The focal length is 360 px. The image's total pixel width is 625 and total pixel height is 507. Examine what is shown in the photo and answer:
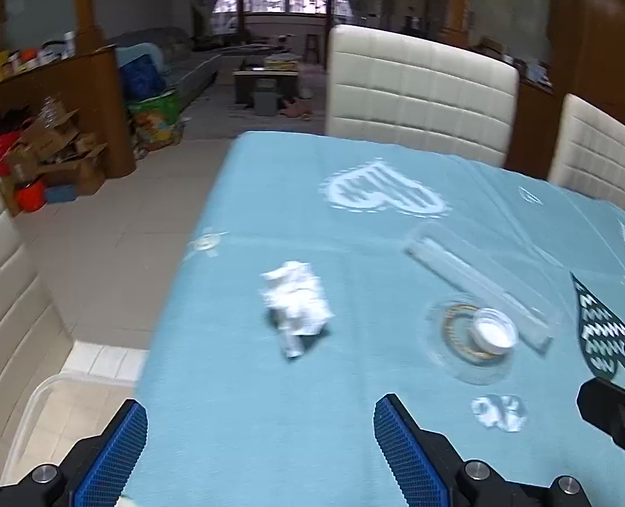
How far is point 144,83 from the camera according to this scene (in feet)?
7.16

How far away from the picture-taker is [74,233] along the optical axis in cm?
154.1

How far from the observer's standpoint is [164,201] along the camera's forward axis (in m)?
1.79

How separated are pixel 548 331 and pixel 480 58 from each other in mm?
570

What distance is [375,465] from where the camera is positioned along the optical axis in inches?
7.29

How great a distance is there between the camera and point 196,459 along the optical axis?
17.5cm

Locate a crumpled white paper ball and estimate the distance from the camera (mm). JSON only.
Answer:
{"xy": [296, 303], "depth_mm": 242}

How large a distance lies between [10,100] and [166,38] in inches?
122.43

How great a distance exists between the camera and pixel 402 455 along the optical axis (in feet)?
0.29

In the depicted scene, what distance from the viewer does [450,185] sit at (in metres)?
0.49

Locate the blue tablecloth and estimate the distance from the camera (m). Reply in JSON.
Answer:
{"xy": [261, 434], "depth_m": 0.194}

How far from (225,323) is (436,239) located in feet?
0.80

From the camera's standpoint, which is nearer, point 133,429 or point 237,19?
point 133,429

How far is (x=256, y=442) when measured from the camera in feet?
0.62

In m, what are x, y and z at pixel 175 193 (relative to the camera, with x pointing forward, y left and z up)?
(1.858, 0.751, 0.352)

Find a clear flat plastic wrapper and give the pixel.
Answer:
(480, 276)

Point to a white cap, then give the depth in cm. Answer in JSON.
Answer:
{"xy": [480, 335], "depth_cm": 25.1}

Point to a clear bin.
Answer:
(42, 423)

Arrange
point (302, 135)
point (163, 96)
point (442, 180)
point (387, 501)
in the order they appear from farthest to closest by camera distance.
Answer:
point (163, 96)
point (302, 135)
point (442, 180)
point (387, 501)

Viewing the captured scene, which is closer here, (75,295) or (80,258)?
(75,295)

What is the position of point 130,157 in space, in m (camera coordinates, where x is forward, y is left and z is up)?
(2.028, 1.146, 0.662)

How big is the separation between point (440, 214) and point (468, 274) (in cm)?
10.7
